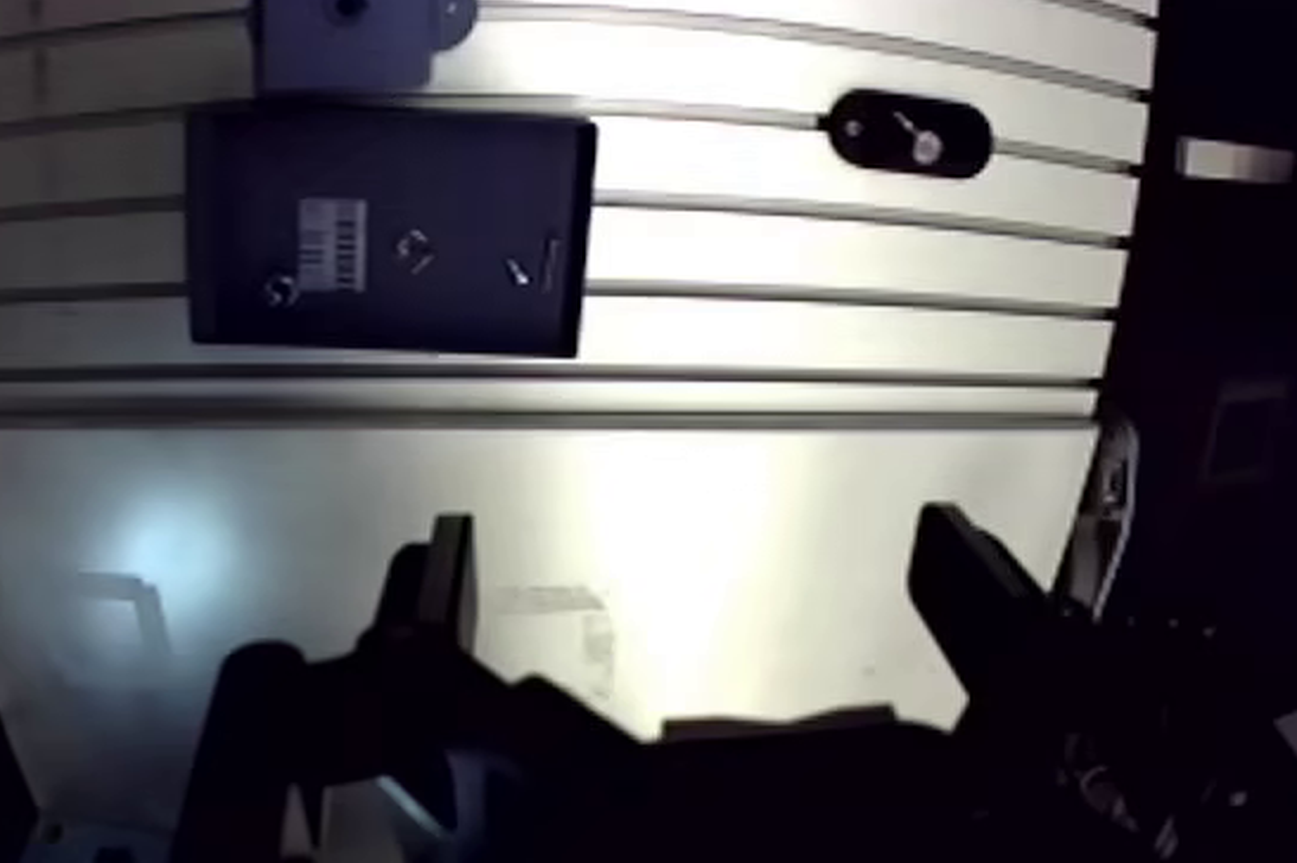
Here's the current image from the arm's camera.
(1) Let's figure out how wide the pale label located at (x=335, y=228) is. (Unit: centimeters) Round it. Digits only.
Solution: 4
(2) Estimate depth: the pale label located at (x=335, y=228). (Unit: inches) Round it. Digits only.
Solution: 18
